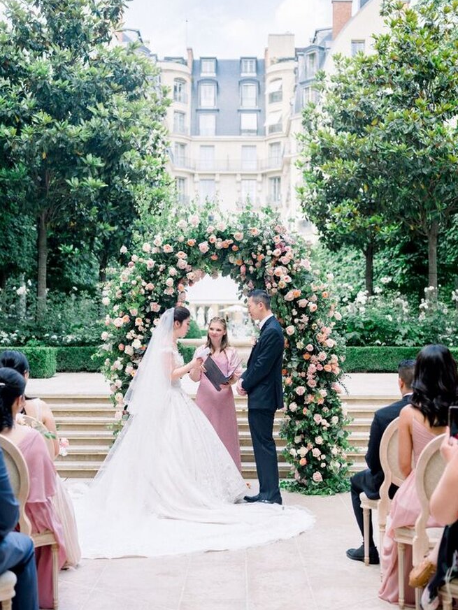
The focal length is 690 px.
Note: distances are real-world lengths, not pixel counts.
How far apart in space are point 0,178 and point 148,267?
9.86 m

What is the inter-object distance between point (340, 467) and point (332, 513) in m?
1.15

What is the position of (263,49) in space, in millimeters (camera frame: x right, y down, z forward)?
(2675, -19580, 53060)

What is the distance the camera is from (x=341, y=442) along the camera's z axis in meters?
7.57

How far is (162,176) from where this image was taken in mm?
18880

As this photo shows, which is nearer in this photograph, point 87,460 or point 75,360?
point 87,460

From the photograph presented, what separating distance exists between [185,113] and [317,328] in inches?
1821

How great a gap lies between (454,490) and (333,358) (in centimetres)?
448

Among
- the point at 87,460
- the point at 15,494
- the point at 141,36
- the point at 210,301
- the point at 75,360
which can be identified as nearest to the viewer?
the point at 15,494

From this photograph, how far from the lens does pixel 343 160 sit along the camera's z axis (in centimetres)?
1797

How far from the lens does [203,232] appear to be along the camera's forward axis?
25.2 ft

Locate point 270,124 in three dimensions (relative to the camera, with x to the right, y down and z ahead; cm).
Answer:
(308, -1328, 5089)

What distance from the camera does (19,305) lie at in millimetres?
17396

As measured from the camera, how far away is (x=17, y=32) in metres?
17.5

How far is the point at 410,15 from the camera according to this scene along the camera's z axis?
1687 centimetres

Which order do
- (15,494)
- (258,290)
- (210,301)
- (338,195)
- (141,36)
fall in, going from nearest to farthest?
(15,494) < (258,290) < (338,195) < (210,301) < (141,36)

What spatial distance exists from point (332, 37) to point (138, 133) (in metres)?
23.4

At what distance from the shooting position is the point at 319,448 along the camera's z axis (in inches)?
292

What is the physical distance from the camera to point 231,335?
927 inches

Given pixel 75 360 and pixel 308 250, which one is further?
pixel 75 360

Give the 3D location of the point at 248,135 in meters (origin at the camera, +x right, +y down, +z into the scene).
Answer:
(1.49, -12.95, 52.85)

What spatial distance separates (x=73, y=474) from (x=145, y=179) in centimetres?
1136
